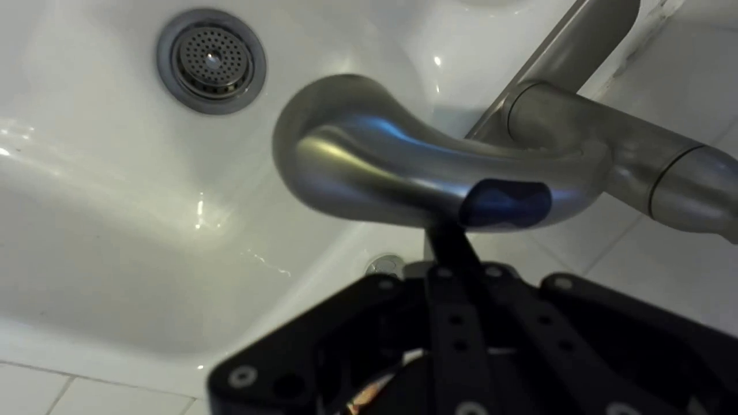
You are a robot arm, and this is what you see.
Q: Which is the more faraway one, the spot at pixel column 52, row 27 or the arched spout near column 369, row 161?
A: the spot at pixel column 52, row 27
Q: Depth to the spot at pixel column 238, row 318, please.
A: 16.9 inches
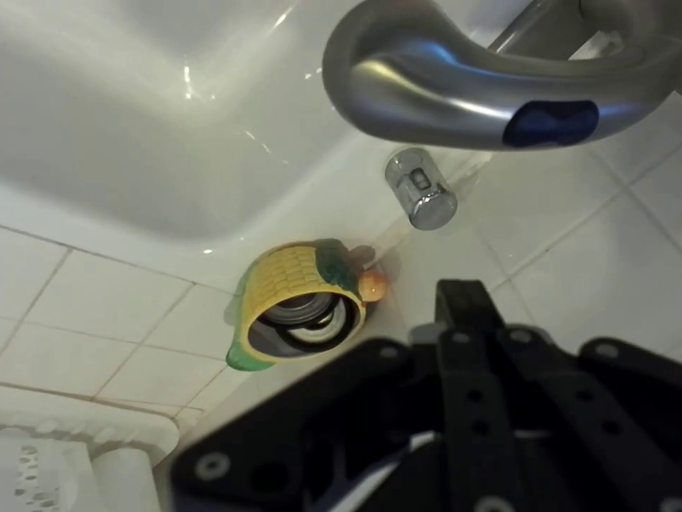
Q: Which is the more faraway one, the spout near column 439, row 92 or the chrome cap near column 420, row 188?
A: the chrome cap
Q: Depth to the spot at pixel column 82, row 353, please.
A: 21.3 inches
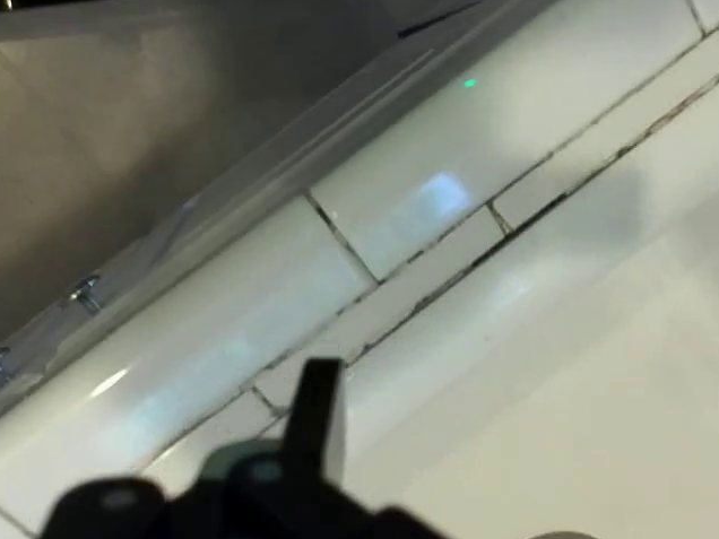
Q: Which is the more faraway one, the spot at pixel column 586, row 10 or the spot at pixel column 617, row 437?
A: the spot at pixel column 617, row 437
Q: Depth to the spot at pixel column 187, row 391, please.
A: 12.9 inches
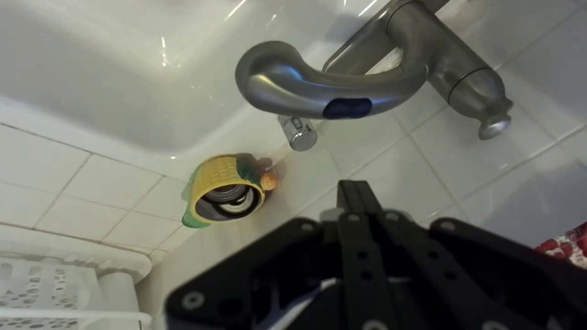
Q: Which is the more faraway one, the chrome cap near column 302, row 137 or the spout near column 302, row 91?
A: the chrome cap
Q: Depth to the spot at pixel column 301, row 170, please.
A: 21.6 inches
